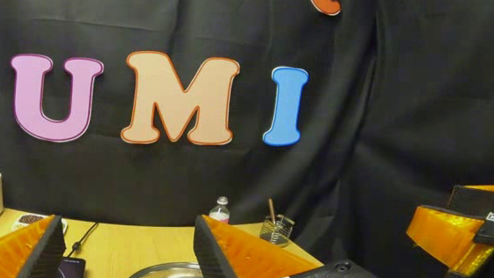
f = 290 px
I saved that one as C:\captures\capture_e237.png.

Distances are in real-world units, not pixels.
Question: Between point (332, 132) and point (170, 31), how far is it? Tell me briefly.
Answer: The distance is about 66.8 cm.

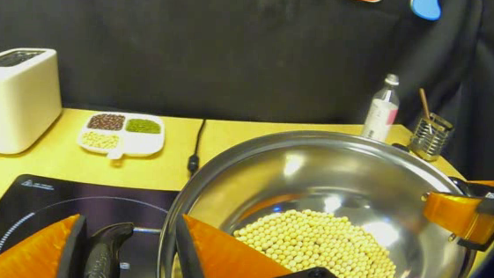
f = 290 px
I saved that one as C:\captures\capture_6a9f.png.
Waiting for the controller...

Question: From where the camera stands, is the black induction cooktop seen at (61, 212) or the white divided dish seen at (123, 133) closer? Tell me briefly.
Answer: The black induction cooktop.

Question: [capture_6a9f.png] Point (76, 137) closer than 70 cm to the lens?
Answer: Yep.

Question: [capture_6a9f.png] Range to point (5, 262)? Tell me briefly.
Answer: Around 6.5 cm.

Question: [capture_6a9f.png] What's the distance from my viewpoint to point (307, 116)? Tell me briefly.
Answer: Estimated at 66.1 cm.

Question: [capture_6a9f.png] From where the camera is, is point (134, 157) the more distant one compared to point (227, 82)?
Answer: Nope.

